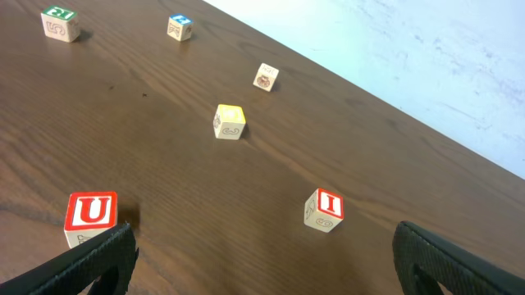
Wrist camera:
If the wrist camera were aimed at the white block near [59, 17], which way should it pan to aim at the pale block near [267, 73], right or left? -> right
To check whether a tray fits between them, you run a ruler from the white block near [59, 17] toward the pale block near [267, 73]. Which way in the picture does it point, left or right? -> right
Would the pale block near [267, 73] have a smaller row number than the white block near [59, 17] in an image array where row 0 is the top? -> no
